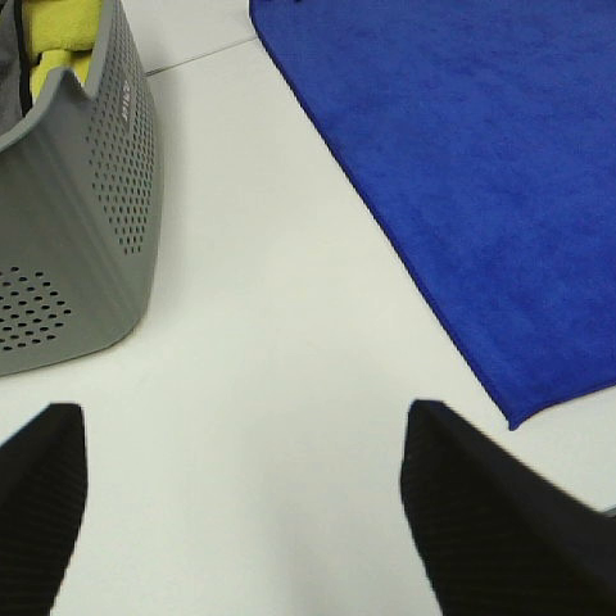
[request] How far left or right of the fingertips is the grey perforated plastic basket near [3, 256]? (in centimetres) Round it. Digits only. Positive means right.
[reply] -13
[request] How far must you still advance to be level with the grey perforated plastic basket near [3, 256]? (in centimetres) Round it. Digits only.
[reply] 25
